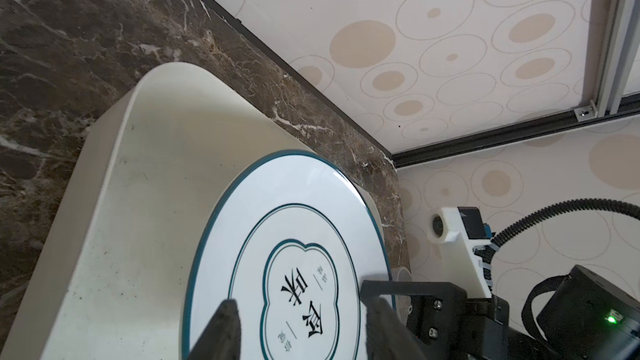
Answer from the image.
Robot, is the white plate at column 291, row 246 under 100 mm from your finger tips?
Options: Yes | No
No
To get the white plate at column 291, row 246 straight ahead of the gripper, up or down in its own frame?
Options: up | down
down
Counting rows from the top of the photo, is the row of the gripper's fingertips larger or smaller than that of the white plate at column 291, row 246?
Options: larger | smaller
larger
